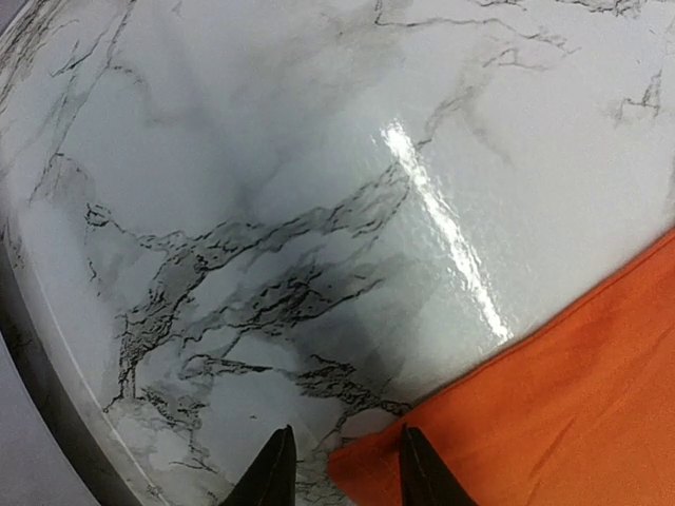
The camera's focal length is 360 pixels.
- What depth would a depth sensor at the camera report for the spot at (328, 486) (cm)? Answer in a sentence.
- The estimated depth of the spot at (328, 486) from the camera is 10.8 cm.
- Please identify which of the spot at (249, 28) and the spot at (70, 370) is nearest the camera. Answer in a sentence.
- For the spot at (249, 28) versus the spot at (70, 370), closer to the camera is the spot at (249, 28).
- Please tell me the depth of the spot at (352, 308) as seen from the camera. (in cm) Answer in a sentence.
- The spot at (352, 308) sits 10.0 cm from the camera.
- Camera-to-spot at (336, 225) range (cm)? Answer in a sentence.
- Relative to the camera, the spot at (336, 225) sits at a depth of 9.8 cm.
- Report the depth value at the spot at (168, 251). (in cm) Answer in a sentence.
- The spot at (168, 251) is at a depth of 10.5 cm.
